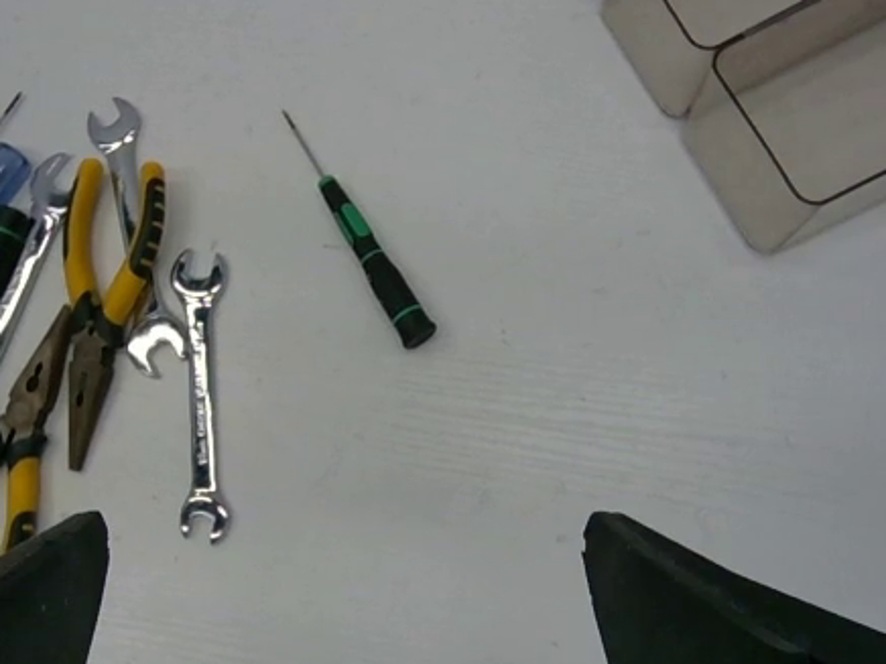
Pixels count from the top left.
Input: For alignment with the yellow-and-black pliers near column 47, row 394, would you move the gripper left or right?
Output: left
Input: how far ahead along the gripper direction is the yellow-and-black pliers near column 47, row 394
Roughly is fine.
Output: 20 cm
